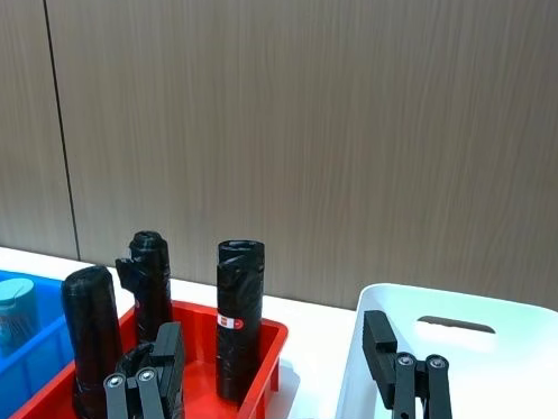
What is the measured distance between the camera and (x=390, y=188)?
1.838 ft

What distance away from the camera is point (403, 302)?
46.3 cm

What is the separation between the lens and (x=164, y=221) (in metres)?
0.67

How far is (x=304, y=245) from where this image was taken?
0.62 m

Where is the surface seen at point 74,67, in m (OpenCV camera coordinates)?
(-0.295, -0.204, 0.618)

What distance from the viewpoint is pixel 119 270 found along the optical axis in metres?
0.45

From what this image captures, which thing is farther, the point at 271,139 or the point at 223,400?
the point at 271,139

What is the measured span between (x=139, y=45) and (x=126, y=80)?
0.05 meters

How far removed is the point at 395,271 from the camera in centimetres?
59.6

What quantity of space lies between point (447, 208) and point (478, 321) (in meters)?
0.15

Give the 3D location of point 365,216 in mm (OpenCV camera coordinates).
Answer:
(112, 8, 581)

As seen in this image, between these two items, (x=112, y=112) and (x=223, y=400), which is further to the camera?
(x=112, y=112)

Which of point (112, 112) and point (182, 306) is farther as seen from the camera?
point (112, 112)

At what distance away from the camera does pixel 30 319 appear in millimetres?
499

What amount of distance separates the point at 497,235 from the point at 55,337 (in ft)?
1.69

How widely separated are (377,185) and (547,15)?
0.25 metres

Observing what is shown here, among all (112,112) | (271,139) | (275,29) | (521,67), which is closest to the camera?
(521,67)

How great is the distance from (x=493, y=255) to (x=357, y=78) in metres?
0.27

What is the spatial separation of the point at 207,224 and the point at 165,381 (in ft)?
1.68

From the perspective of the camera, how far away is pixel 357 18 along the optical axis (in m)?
0.50

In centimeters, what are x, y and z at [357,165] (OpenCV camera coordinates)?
(9.9, -5.6, 56.2)

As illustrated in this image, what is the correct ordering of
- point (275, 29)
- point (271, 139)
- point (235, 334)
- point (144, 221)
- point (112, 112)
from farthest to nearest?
point (144, 221)
point (112, 112)
point (271, 139)
point (275, 29)
point (235, 334)

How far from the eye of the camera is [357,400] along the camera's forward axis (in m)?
0.42
